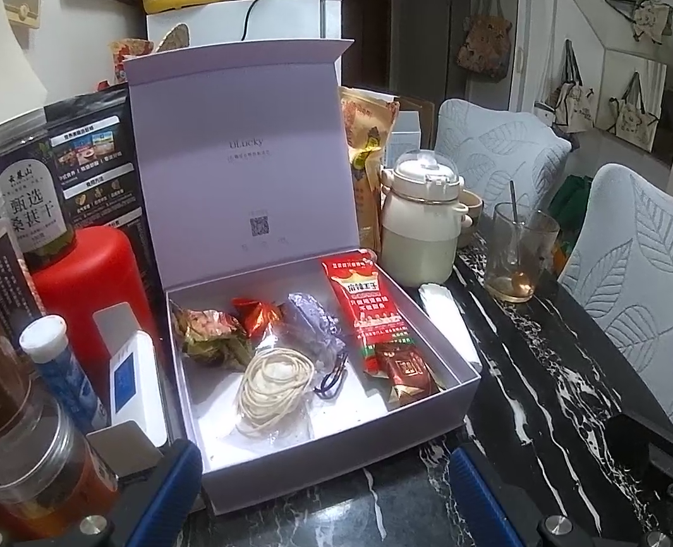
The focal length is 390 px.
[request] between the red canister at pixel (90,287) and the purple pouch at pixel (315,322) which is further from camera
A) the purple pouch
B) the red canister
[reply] A
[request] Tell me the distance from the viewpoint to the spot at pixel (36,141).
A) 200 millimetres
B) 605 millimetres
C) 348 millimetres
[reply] A
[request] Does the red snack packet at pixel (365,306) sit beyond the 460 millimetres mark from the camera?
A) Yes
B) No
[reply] B
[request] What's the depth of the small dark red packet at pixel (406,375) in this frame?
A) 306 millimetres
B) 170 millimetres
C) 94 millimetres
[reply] A
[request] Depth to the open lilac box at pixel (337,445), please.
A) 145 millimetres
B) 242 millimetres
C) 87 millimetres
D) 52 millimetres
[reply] B
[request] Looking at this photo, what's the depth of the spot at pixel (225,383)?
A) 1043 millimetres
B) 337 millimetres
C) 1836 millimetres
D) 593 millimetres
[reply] B
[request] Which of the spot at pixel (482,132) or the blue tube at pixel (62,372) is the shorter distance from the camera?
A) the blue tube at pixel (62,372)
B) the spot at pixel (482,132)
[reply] A
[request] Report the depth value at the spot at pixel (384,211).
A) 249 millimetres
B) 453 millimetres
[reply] B
